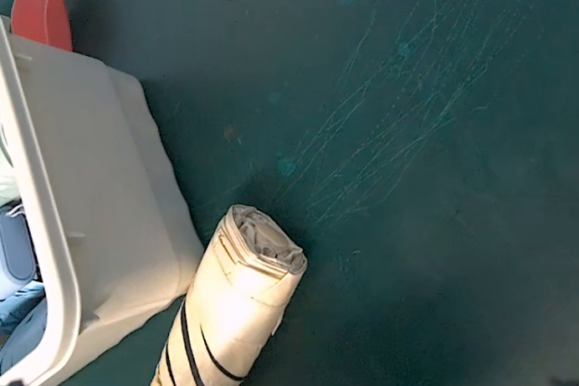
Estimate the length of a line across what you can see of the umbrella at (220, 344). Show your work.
Physical span ≈ 5.9 cm
Edges: (174, 323), (255, 361)
Span in pixels = √((255 − 174)² + (361 − 323)²) = 89 px
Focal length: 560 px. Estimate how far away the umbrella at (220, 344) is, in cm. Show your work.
Distance = focal length × physical span ÷ span in pixels = 560 × 5.9 ÷ 89 = 37.1 cm
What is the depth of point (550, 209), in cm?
29.3
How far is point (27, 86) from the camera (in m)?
0.34
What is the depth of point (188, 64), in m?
0.44
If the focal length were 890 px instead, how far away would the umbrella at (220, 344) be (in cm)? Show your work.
Distance = focal length × physical span ÷ span in pixels = 890 × 5.9 ÷ 89 = 59.0 cm
